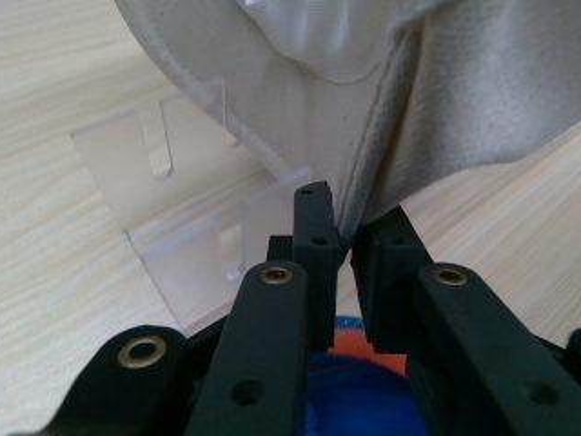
Depth estimate for the cream bag at column 476, row 100, please. (in centimeters)
7.6 cm
So which is further, the blue cloth at column 353, row 389 or the point at column 469, row 42?
the blue cloth at column 353, row 389
How far from the camera would you say the point at column 447, row 211 is, in centimeters?
21.1 cm
